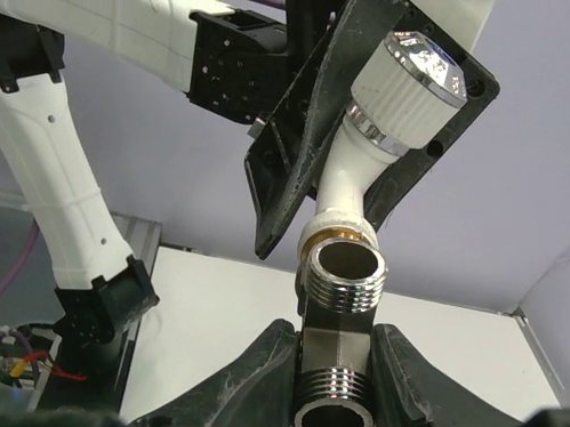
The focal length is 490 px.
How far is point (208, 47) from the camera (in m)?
0.32
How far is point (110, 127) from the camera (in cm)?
70.0
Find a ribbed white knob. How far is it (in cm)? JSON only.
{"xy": [408, 85], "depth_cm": 17.1}
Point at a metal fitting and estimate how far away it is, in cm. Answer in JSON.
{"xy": [344, 265], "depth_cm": 13.5}
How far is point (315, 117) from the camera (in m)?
0.20
